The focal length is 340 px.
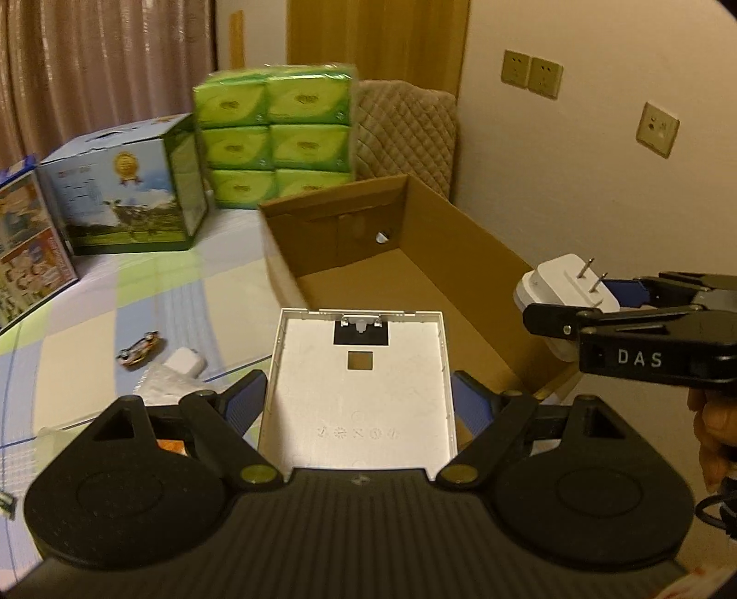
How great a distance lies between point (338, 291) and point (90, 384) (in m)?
0.358

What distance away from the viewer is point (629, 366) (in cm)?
10.2

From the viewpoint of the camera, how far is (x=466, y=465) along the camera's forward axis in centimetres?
6.3

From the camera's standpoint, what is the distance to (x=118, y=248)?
0.492 metres

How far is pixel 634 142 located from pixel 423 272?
1.789 ft

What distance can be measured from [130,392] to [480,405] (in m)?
0.384

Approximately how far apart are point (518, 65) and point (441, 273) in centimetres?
62.1

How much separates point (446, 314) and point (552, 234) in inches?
20.63

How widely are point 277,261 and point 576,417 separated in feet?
0.967

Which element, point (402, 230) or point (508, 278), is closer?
point (508, 278)

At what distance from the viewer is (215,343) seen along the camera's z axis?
1.275 feet

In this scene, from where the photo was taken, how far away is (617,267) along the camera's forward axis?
0.622m

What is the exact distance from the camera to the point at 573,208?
0.680 meters

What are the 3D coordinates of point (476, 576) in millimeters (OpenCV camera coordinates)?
(17, 41, 35)

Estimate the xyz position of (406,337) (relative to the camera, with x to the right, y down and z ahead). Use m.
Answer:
(0.022, 0.021, 0.157)

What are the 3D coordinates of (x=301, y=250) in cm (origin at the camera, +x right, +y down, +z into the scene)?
(-7.6, -5.4, 44.6)

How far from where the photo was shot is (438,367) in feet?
0.477

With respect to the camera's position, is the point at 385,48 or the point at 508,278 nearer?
the point at 508,278

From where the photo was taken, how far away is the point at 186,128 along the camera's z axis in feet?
1.474

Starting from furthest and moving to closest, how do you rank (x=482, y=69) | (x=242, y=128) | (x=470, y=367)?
(x=482, y=69) > (x=242, y=128) > (x=470, y=367)

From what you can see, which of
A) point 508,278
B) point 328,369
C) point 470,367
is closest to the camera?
point 328,369

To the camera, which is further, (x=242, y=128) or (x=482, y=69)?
(x=482, y=69)

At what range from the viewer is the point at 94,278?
452 millimetres
